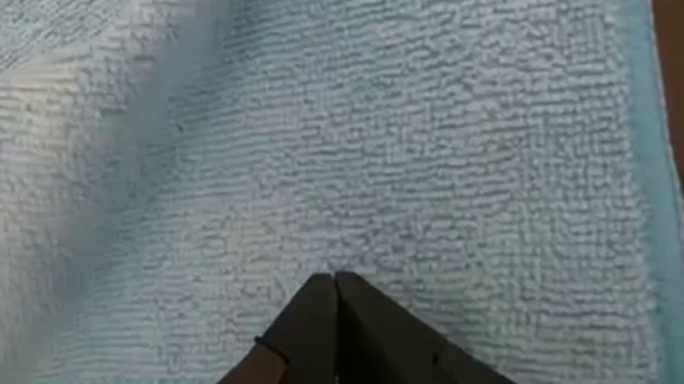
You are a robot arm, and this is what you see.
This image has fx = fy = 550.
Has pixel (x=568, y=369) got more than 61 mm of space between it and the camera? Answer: yes
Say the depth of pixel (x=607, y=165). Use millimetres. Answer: About 98 mm.
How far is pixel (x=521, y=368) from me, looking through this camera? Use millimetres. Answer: 100 mm or so.
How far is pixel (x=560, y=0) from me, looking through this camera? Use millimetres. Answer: Looks like 102 mm.
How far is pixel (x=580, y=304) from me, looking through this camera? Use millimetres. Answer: Roughly 98 mm.
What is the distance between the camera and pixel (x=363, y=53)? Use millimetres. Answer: I'd estimate 112 mm.
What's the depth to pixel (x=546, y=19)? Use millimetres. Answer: It's 102 mm away.
